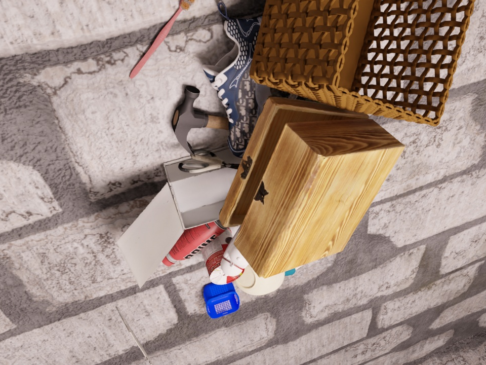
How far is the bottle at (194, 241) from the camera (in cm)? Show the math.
Endpoints: (163, 263), (217, 221)
Physical size ≈ 16.4 cm
Size in pixels = √((217 - 163)² + (263 - 221)²) = 68 px
Focal length ≈ 460 px
Distance = focal length · physical size / size in pixels = 460 · 16.4 / 68 = 110.9 cm
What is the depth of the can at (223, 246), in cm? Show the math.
Endpoints: (222, 232), (231, 282)
Physical size ≈ 12.5 cm
Size in pixels = √((231 - 222)² + (282 - 232)²) = 51 px
Distance = focal length · physical size / size in pixels = 460 · 12.5 / 51 = 112.7 cm
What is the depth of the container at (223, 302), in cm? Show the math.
Endpoints: (204, 300), (239, 300)
Physical size ≈ 10.2 cm
Size in pixels = 239 - 204 = 35 px
Distance = focal length · physical size / size in pixels = 460 · 10.2 / 35 = 134.1 cm
